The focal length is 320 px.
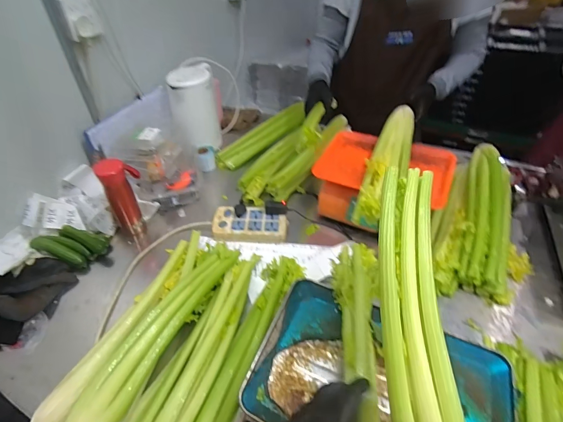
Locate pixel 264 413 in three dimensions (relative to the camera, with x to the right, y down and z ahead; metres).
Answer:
(-0.024, 0.270, 0.432)

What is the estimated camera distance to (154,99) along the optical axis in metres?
0.92

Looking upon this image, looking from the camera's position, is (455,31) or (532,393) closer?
(532,393)

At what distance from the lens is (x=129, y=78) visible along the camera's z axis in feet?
2.73

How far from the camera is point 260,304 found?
61.8cm

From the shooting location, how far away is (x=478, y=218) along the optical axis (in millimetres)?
760

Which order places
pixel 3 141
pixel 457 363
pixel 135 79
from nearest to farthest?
pixel 457 363 < pixel 3 141 < pixel 135 79

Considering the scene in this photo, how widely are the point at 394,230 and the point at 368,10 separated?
0.81m

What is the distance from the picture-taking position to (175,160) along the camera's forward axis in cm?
89.2

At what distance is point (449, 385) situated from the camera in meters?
0.31

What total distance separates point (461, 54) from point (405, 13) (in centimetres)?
22.1

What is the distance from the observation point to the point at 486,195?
79.7 centimetres

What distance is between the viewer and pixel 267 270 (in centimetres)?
71.4

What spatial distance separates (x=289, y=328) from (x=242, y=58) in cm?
110.8

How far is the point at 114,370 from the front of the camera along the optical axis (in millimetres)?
484

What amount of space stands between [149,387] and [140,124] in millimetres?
693

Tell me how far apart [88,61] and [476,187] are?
0.97m

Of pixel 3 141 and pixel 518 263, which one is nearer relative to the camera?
pixel 3 141

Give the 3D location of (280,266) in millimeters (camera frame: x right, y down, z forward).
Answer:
(-5, 116, 675)

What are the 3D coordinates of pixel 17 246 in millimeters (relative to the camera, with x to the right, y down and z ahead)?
(-607, 82, 683)

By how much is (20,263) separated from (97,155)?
30.9 cm

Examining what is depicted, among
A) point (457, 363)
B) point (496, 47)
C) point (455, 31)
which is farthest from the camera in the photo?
point (496, 47)
